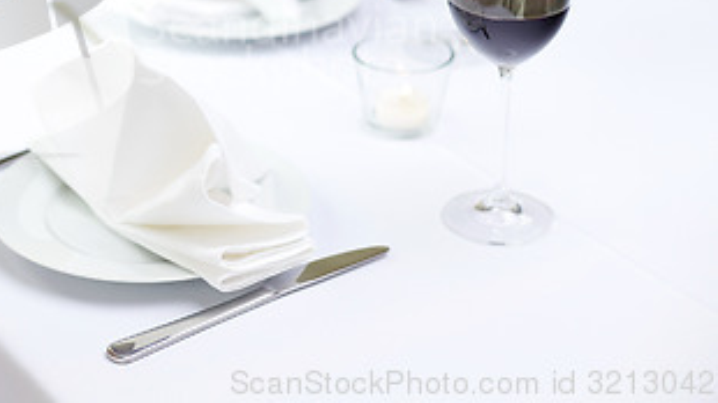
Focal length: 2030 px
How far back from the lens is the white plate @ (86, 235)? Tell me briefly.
It's 1.32 m away.
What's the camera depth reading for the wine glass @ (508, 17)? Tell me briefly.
Somewhere near 1.31 m.
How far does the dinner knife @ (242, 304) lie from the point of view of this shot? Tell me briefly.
That's 1.25 m.
